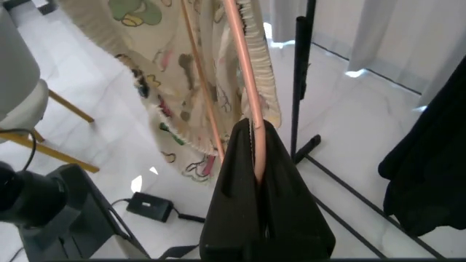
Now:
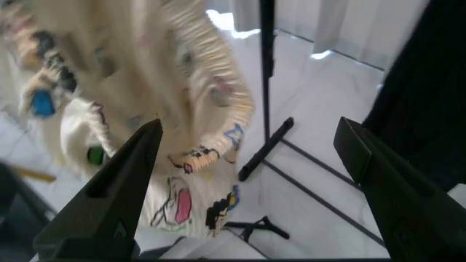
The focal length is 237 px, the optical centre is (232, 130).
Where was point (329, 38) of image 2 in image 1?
[365, 58]
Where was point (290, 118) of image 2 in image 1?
[318, 136]
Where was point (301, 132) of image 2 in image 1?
[328, 151]
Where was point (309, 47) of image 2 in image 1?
[343, 64]
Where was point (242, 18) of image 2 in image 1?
[280, 31]
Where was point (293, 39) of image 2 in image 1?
[328, 55]
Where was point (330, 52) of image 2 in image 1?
[365, 71]
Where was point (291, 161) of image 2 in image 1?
[315, 178]
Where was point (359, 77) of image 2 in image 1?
[393, 99]
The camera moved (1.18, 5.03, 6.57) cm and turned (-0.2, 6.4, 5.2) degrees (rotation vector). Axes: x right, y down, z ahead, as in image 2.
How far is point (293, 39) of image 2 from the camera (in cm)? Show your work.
In image 1: (328, 55)
Lens distortion: small
With the camera's turn undone = (328, 55) rotated by (0.2, -6.4, -5.2) degrees = (292, 50)
Parallax in y = 50 - 39 = 11 px
Pixels from centre = 50 - 130 = -80 px
Depth = (focal length × move down - pixels from centre × move ahead) / parallax = (237 × 5.03 - (-80) × 6.57) / 11 = (1192.11 - (-525.6)) / 11 = 1717.71 / 11 = 156.2 cm
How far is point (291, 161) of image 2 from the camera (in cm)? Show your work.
In image 1: (315, 178)
Lens distortion: small
With the camera's turn undone = (315, 178) rotated by (0.2, -6.4, -5.2) degrees = (290, 169)
Parallax in y = 169 - 161 = 8 px, too small to triangulate
Depth by eye ≈ 107.5 cm
